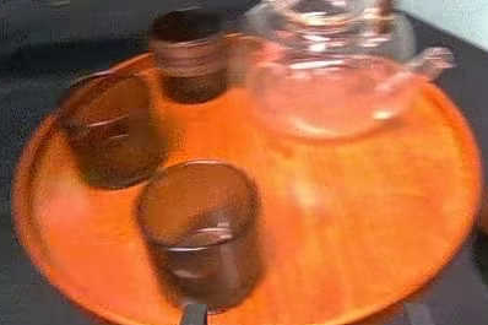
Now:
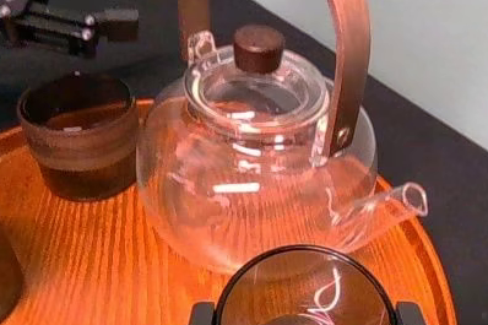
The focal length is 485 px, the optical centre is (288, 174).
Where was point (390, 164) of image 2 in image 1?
hidden
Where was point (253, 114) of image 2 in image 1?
[321, 13]
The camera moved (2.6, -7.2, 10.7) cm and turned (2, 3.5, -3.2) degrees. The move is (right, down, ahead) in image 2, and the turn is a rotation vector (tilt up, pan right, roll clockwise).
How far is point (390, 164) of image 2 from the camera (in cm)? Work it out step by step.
Match in image 1: hidden, so can't triangulate
Depth ≈ 37.5 cm
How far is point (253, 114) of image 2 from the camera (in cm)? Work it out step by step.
Match in image 1: (321, 13)
Lens distortion: small
Without the rotation = (321, 13) rotated by (-2, -3.5, 3.2) degrees = (299, 33)
Disparity in y = 33 - 114 = -81 px
Pixels from centre = 33 - 174 = -141 px
Depth = (focal length * move down - pixels from centre * move ahead) / disparity = (485 * (-7.2) - (-141) * 10.7) / (-81) = (-3492 - (-1508.7)) / (-81) = -1983.3 / (-81) = 24.5 cm
